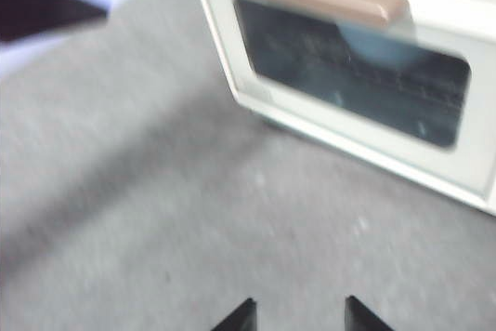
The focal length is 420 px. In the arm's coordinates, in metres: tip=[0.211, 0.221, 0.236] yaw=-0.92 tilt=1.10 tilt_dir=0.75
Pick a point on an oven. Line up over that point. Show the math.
Oven: pixel (394, 82)
Spot straight below the gripper: below the image
Offset right in the image ≈ 0.060 m
Offset up in the image ≈ 0.234 m
Image right, in the arm's axes = (cos(yaw), sin(yaw)) = (cos(-0.92), sin(-0.92)) = (0.606, -0.796)
Image up, in the arm's axes = (-sin(yaw), cos(yaw)) = (0.796, 0.606)
Move = offset right × image right + offset up × image up = 0.060 × (0.606, -0.796) + 0.234 × (0.796, 0.606) = (0.223, 0.094) m
Target = tip + move = (0.211, 0.221) + (0.223, 0.094) = (0.434, 0.315) m
Distance to move = √(0.223² + 0.094²) = 0.242 m
Lined up before the move (within 0.02 m)? 0.242 ≥ 0.02, so no
